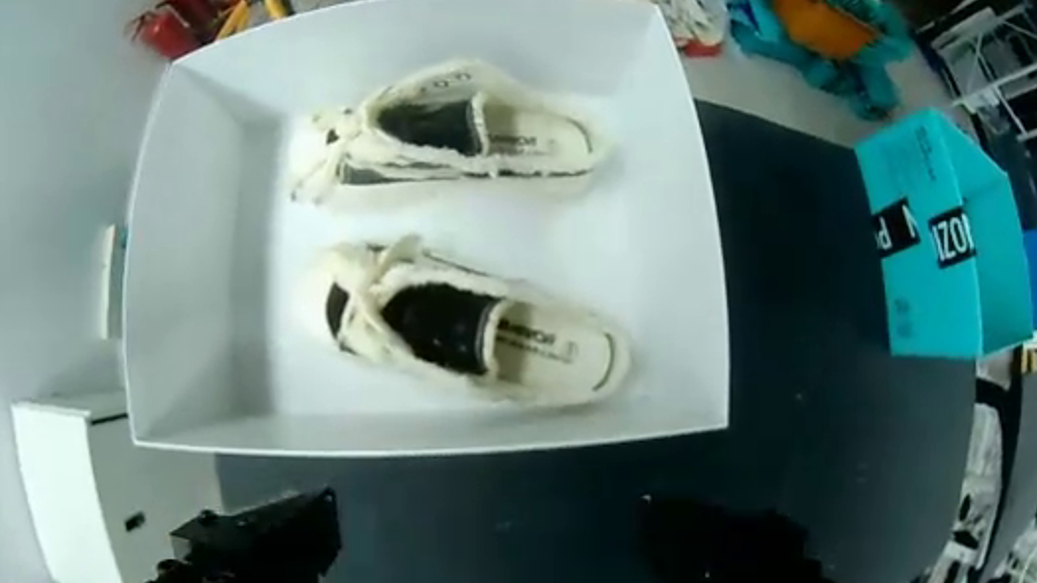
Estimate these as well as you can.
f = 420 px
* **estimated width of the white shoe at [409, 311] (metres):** 0.07
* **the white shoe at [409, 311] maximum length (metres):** 0.24
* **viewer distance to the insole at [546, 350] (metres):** 0.32
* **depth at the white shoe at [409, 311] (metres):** 0.28
